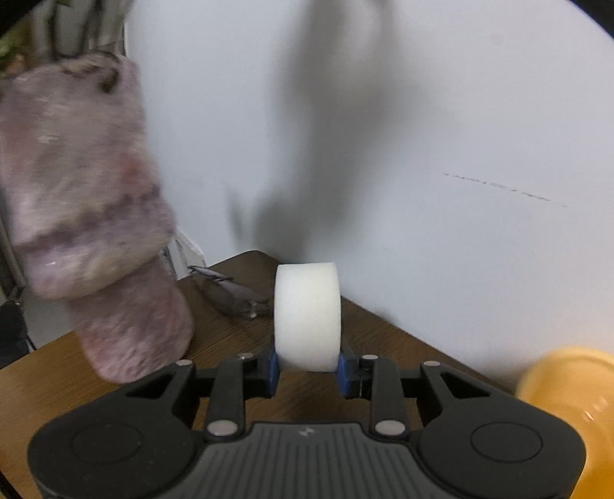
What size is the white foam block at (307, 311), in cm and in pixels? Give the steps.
Real size ≈ 4.6 cm
Opposite edges: (307, 263), (307, 370)
Size in pixels = 370 - 263 = 107 px
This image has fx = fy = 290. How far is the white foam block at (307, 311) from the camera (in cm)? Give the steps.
Distance from the camera = focal length * real size / size in pixels = 290 * 4.6 / 107 = 12.5 cm
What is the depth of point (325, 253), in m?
0.283
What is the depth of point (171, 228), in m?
0.183
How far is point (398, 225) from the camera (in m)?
0.195
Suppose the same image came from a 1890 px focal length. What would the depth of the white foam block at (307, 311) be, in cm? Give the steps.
Distance from the camera = focal length * real size / size in pixels = 1890 * 4.6 / 107 = 81.3 cm
